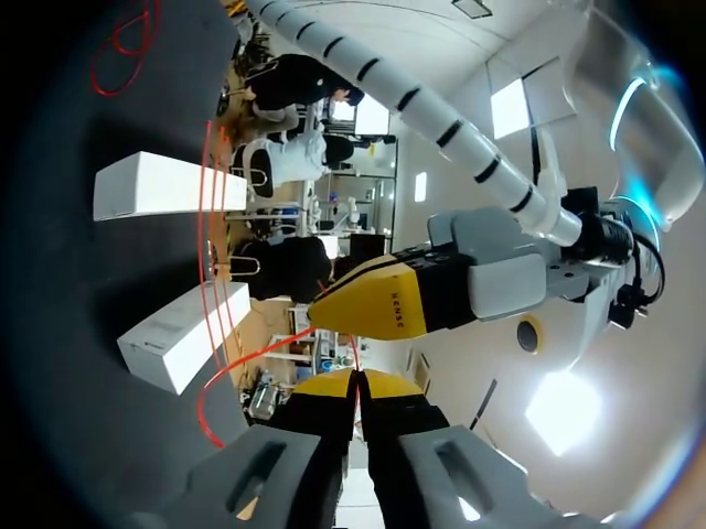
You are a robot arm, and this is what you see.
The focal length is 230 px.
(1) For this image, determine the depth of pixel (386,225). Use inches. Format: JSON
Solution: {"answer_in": 228.0}
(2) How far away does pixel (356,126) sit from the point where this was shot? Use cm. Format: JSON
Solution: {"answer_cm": 207.4}
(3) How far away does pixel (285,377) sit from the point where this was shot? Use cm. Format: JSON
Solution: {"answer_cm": 397.7}
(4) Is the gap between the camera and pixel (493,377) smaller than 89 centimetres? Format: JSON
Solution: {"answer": false}
